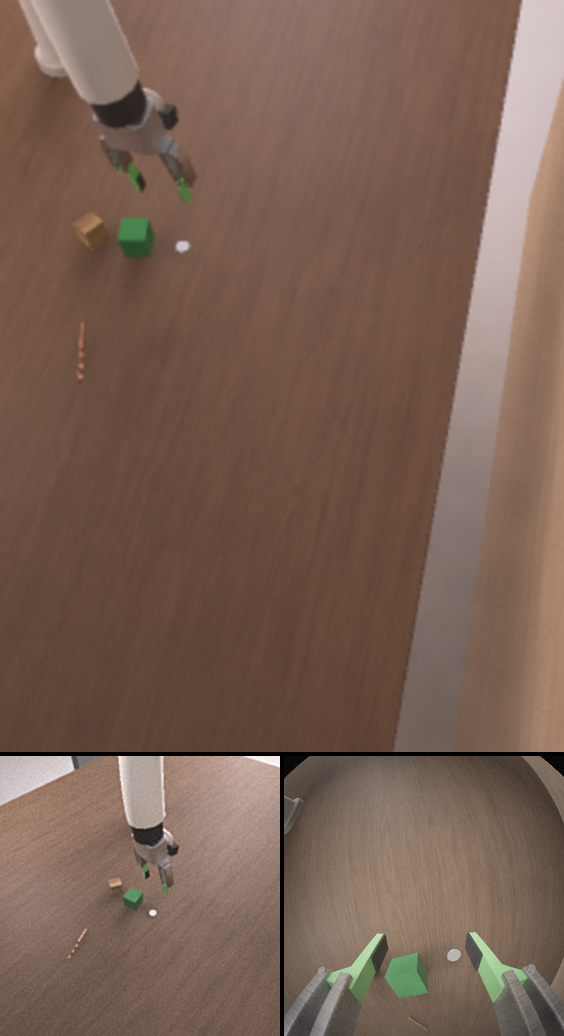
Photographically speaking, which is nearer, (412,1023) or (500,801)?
(500,801)

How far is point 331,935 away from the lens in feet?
0.425

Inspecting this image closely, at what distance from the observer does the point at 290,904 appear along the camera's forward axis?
0.125m

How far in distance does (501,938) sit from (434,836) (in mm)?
155

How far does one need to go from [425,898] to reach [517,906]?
0.127 meters

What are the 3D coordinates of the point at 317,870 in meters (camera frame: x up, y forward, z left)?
(0.042, 0.123, 0.152)

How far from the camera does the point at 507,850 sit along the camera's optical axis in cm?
12.4

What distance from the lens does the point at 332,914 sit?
0.418 ft

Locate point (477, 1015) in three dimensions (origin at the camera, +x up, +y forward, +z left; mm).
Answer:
(-252, 147, -119)

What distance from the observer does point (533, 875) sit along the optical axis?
0.416 feet

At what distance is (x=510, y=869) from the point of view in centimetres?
12.6

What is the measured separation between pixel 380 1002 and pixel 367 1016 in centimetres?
9.4

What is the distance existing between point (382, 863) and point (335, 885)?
0.229ft

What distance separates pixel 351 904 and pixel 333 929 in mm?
53

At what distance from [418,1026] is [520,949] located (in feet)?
0.868

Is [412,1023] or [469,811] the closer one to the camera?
[469,811]

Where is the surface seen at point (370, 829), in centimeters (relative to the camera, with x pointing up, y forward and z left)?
(8.3, 12.1, 6.3)

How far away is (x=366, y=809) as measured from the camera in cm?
11.8

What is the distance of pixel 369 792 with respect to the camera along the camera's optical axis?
0.380ft

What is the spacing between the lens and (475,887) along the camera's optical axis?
0.127 metres
